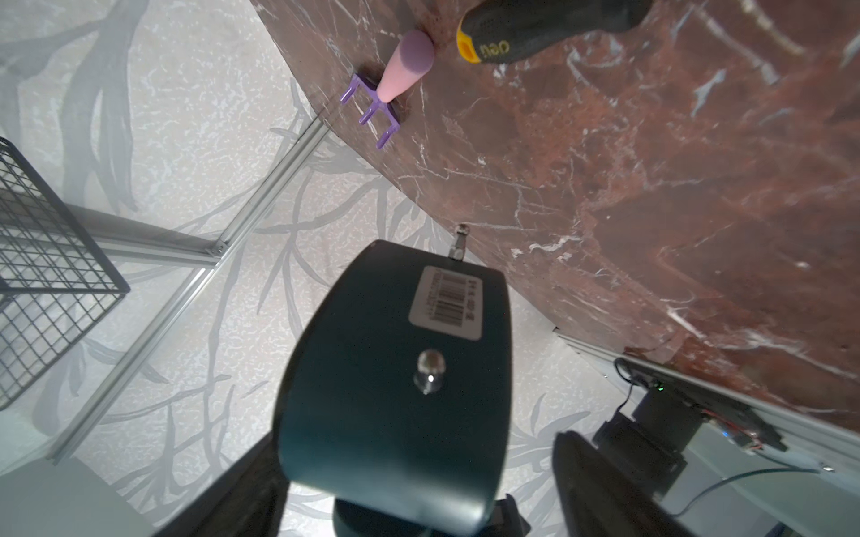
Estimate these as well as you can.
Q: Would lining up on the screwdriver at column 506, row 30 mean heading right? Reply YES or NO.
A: YES.
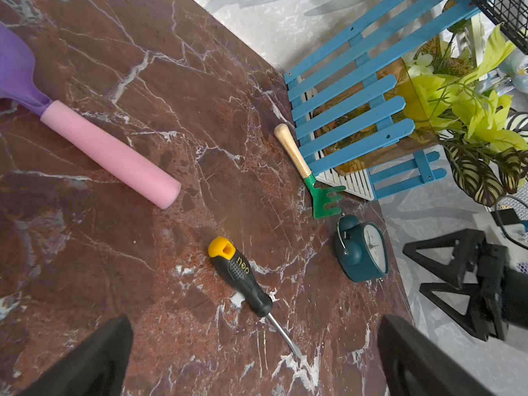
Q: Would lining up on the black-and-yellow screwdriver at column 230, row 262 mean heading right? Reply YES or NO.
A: NO.
